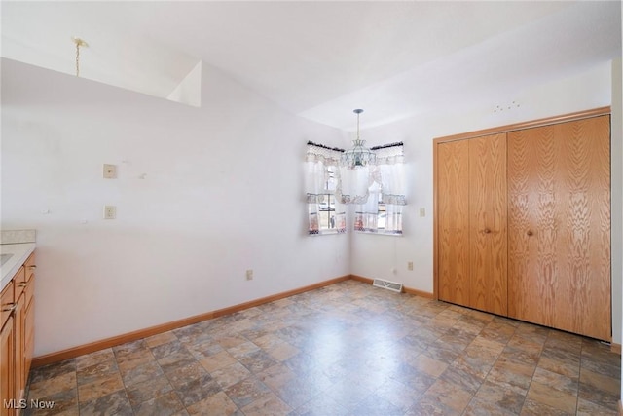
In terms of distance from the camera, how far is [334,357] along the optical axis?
7.11ft

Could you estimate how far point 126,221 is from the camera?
2.34m

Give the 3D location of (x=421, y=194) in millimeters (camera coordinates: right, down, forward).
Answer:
(1471, -181, 3627)

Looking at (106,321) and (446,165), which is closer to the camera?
(106,321)

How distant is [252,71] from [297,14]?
0.95m

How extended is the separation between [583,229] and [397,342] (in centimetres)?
200

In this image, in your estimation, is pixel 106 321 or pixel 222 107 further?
pixel 222 107

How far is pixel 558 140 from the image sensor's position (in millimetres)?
2623

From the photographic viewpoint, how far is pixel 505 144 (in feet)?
9.62

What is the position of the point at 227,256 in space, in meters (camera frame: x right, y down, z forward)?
(-0.91, 0.53, 2.95)

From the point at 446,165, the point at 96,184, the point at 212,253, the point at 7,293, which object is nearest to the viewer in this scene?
the point at 7,293

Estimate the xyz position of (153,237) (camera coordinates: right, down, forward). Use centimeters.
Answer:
(-144, 27, 247)

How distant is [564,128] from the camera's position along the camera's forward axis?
8.50ft

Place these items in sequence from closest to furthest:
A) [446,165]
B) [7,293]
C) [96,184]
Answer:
[7,293] < [96,184] < [446,165]

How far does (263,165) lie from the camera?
10.8 ft

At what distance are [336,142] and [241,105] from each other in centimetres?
171

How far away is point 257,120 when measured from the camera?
3.22 meters

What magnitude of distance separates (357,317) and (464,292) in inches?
53.9

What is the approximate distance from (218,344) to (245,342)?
0.75 ft

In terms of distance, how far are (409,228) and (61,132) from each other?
3.76 metres

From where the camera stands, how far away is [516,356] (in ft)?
7.17

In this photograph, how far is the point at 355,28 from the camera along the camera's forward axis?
203 centimetres

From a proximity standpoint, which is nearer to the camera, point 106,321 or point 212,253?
point 106,321
